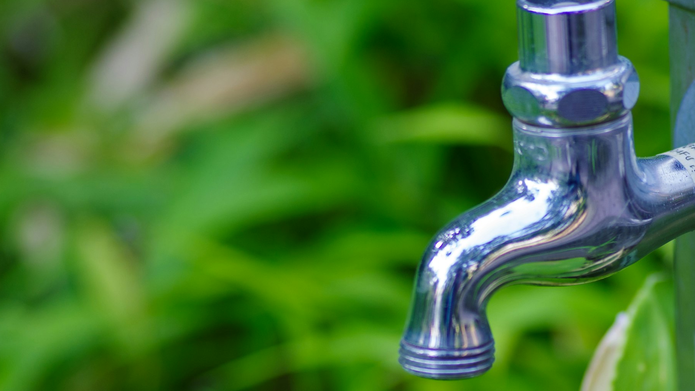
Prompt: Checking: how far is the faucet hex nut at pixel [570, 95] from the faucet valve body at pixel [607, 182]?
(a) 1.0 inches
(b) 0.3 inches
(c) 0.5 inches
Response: a

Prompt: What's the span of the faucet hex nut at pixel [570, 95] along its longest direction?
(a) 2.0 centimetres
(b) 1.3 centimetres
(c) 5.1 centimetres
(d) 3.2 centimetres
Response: d

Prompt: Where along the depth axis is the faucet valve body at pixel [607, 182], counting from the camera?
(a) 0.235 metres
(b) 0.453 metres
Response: b

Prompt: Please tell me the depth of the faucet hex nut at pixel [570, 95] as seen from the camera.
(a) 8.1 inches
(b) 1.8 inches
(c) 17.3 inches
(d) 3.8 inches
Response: c

